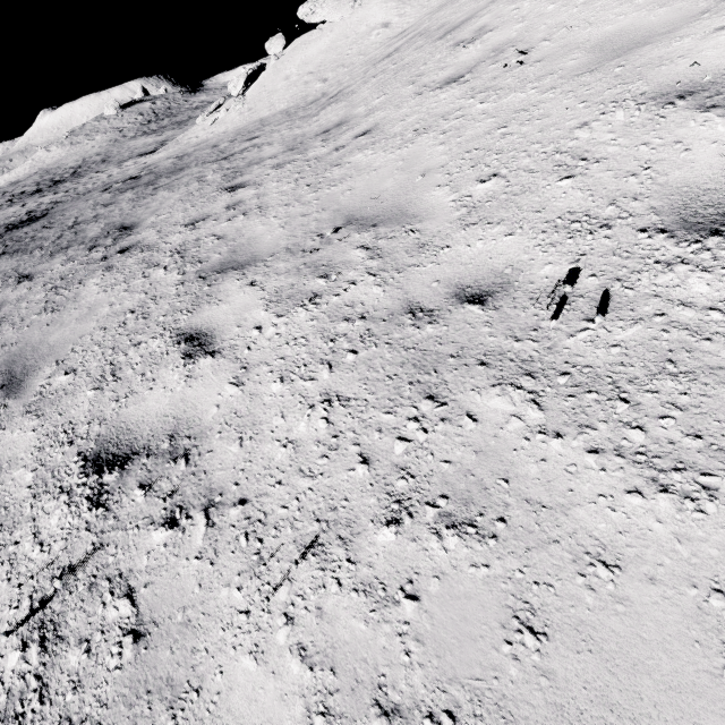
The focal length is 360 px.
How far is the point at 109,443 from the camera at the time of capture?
8.72ft

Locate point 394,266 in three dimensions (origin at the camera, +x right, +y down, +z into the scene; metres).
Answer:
(0.26, -0.76, 2.87)

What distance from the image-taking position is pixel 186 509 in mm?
2098

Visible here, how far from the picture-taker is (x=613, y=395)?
1.76 metres

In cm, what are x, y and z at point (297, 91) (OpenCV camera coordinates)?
(-198, -824, 1102)

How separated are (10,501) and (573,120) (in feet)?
16.8

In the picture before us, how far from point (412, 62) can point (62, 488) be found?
7.56m

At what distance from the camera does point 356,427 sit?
81.4 inches

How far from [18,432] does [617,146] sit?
5261 mm

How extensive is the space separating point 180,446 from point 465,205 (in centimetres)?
277

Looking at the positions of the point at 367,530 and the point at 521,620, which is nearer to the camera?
the point at 521,620

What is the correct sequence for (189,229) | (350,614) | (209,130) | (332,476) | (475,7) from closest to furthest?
1. (350,614)
2. (332,476)
3. (189,229)
4. (475,7)
5. (209,130)

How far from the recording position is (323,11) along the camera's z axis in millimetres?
12352

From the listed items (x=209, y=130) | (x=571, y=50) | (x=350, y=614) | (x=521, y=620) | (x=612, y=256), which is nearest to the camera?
(x=521, y=620)

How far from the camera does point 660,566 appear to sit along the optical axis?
1.33m

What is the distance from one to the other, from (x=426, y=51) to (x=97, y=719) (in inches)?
334

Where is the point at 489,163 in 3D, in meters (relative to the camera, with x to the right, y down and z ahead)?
(1.07, -1.67, 3.05)

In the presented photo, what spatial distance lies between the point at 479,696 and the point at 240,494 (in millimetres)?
1408

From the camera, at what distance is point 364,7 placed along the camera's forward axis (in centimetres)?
1162

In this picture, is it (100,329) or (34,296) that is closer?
(100,329)

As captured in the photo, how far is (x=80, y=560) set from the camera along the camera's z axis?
6.94 feet

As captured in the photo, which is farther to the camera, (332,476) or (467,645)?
(332,476)

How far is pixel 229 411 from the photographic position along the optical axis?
2465 millimetres
